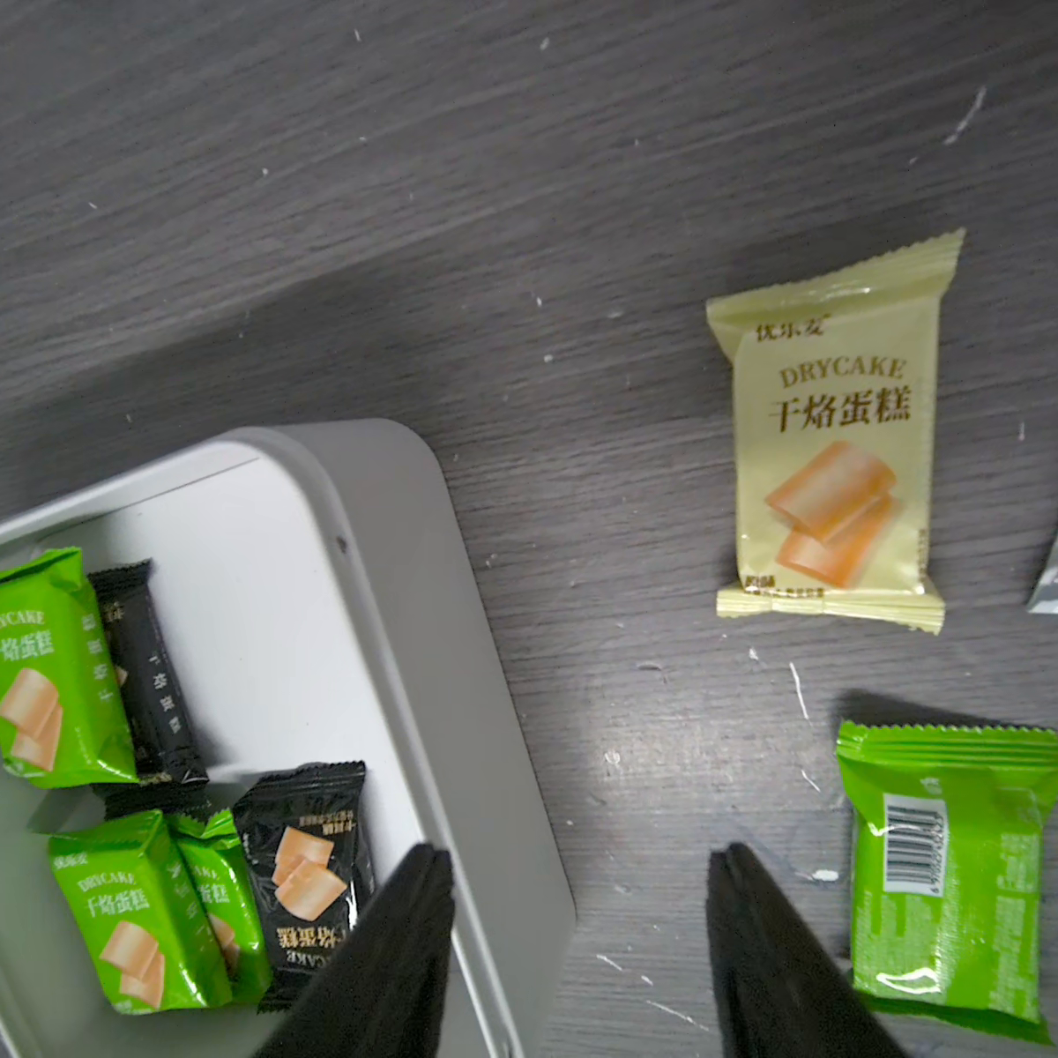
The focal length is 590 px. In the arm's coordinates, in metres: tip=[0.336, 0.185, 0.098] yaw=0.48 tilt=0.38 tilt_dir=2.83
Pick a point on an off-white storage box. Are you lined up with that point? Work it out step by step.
Off-white storage box: pixel (414, 585)
Where the gripper would land: (680, 655)
Error right in the picture ≈ -0.063 m
Error up in the picture ≈ 0.026 m
Picture right, in the arm's axes = (cos(yaw), sin(yaw)) = (cos(0.48), sin(0.48)) = (0.887, 0.462)
Picture up, in the arm's axes = (-sin(yaw), cos(yaw)) = (-0.462, 0.887)
Move = error right × picture right + error up × picture up = -0.063 × (0.887, 0.462) + 0.026 × (-0.462, 0.887) = (-0.068, -0.006) m
Target = tip + move = (0.336, 0.185) + (-0.068, -0.006) = (0.268, 0.179) m
Length of the move = √((-0.068)² + (-0.006)²) = 0.068 m
Lined up (within 0.02 m)? 0.068 ≥ 0.02, so no
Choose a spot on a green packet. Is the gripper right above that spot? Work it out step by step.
Green packet: pixel (48, 668)
Where the gripper would land: (680, 655)
Error right in the picture ≈ -0.197 m
Error up in the picture ≈ -0.010 m
Picture right, in the arm's axes = (cos(yaw), sin(yaw)) = (cos(0.48), sin(0.48)) = (0.887, 0.462)
Picture up, in the arm's axes = (-sin(yaw), cos(yaw)) = (-0.462, 0.887)
Move = error right × picture right + error up × picture up = -0.197 × (0.887, 0.462) + (-0.010) × (-0.462, 0.887) = (-0.170, -0.100) m
Target = tip + move = (0.336, 0.185) + (-0.170, -0.100) = (0.166, 0.085) m
Length of the move = √((-0.170)² + (-0.100)²) = 0.197 m
Lined up (within 0.02 m)? 0.197 ≥ 0.02, so no
